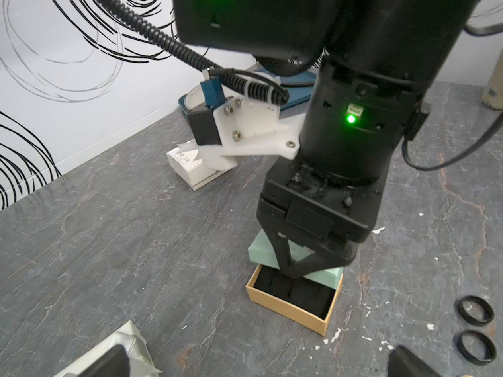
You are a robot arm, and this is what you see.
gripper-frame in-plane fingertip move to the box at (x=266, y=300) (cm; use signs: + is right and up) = (0.6, -10.2)
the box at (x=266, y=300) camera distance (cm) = 25.0
